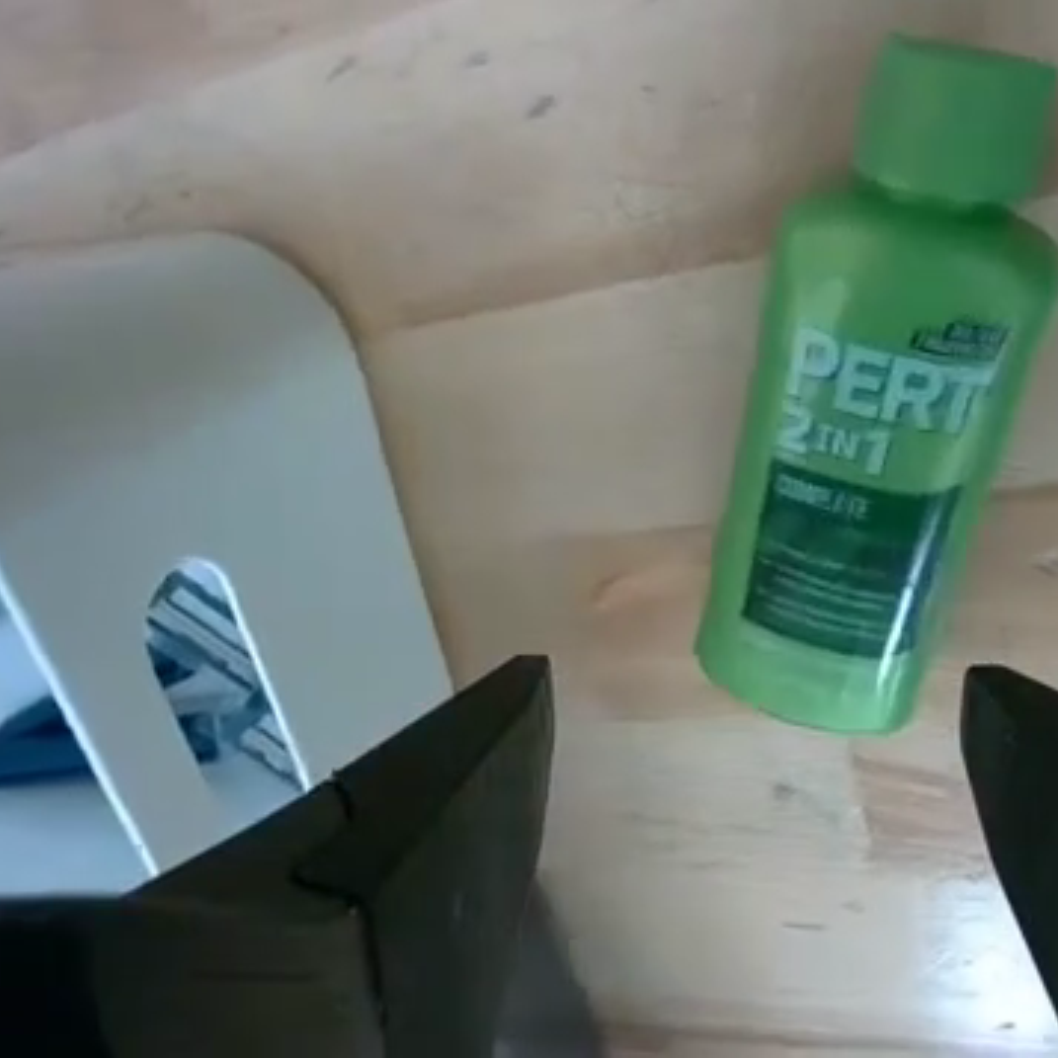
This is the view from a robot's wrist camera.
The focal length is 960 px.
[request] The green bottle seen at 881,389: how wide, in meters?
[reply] roughly 0.035 m
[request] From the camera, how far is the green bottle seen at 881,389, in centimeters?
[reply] About 12.2 cm from the camera.
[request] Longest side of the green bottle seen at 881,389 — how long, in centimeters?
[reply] I'd guess 9.6 cm.
